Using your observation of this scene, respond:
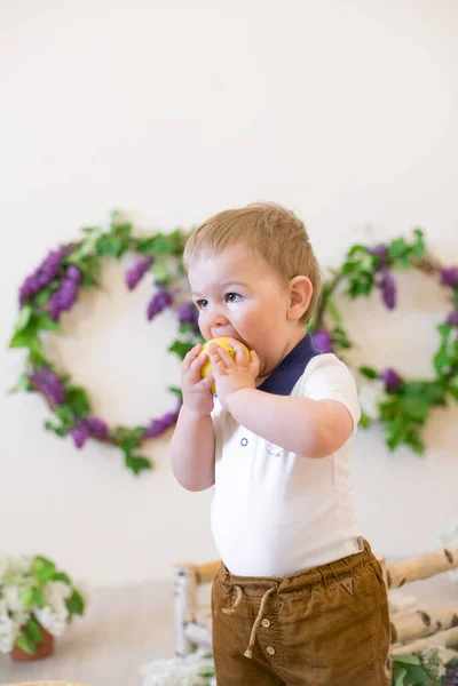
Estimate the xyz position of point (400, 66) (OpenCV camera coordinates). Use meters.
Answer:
(0.57, -0.93, 2.57)

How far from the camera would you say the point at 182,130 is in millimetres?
2559

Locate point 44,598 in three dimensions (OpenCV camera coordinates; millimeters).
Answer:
(-480, 664, 1990)

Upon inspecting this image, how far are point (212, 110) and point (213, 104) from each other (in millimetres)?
19

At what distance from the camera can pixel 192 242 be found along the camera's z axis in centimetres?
106

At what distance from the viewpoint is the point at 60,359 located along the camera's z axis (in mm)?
2529

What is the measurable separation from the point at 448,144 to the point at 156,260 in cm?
106

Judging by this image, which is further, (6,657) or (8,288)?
(8,288)

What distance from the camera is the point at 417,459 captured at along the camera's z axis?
2.55 meters

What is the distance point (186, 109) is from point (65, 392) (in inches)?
40.2

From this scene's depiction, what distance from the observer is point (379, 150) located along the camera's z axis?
2566 millimetres

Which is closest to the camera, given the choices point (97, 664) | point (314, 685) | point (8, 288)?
point (314, 685)

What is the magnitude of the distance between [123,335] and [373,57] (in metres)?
1.25

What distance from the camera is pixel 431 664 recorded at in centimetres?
157

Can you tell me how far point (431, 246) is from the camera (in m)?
2.56

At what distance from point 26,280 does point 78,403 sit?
430 millimetres

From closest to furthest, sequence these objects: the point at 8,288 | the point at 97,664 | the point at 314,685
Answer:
the point at 314,685 → the point at 97,664 → the point at 8,288

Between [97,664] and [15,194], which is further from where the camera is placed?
[15,194]

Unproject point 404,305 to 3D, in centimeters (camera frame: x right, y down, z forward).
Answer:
(59, -12, 255)

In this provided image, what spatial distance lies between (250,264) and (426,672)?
3.32ft

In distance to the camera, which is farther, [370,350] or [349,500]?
[370,350]

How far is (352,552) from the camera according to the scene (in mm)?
1019

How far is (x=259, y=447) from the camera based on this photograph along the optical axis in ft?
3.31
